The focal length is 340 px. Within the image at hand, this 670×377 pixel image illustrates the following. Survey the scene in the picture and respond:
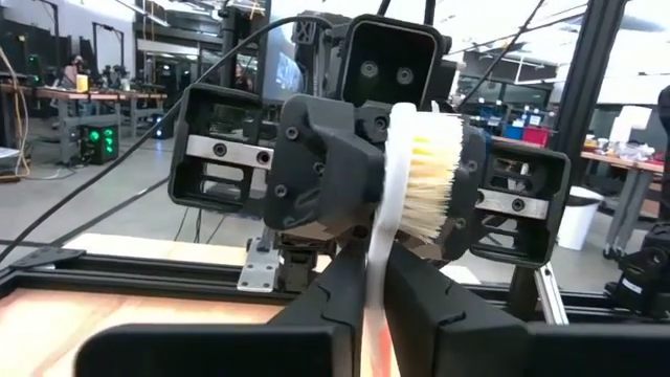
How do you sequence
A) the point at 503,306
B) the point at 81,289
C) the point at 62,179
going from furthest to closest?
1. the point at 62,179
2. the point at 503,306
3. the point at 81,289

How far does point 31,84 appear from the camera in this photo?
3.308 metres

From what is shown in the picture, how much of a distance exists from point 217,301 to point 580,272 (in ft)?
10.740

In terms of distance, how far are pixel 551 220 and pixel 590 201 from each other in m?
3.901

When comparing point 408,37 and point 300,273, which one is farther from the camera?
point 300,273

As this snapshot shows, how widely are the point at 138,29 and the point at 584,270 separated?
586.0 centimetres

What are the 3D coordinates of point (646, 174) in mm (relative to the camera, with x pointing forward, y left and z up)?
(3308, -3044, 174)

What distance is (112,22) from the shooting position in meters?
4.333

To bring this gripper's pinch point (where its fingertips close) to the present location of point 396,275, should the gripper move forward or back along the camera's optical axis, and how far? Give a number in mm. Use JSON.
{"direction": "back", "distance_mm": 28}

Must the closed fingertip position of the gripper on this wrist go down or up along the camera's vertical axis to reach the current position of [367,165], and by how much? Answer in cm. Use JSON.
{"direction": "up", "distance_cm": 2.6}

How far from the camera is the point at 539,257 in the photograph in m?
0.162

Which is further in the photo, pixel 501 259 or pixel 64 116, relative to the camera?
pixel 64 116

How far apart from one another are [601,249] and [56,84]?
6.098 meters

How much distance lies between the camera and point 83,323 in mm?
391

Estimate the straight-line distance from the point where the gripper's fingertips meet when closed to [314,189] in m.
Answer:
0.041

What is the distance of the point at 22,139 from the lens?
10.844 feet

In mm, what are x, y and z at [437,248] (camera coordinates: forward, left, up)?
(135, -39, -23)

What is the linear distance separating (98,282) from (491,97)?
5247 millimetres

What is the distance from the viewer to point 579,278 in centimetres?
272.9

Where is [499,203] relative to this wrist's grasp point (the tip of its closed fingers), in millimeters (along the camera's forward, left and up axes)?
(53, -68, 13)

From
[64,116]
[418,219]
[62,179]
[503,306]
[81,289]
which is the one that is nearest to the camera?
[418,219]

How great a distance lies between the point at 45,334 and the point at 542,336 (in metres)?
0.495

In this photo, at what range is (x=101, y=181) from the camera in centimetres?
333.2

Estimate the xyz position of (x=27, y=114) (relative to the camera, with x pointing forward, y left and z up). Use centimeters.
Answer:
(336.0, 310.3, 77.4)

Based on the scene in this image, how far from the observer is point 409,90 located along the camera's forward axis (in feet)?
0.586

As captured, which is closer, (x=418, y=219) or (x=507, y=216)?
(x=418, y=219)

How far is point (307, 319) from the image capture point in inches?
2.31
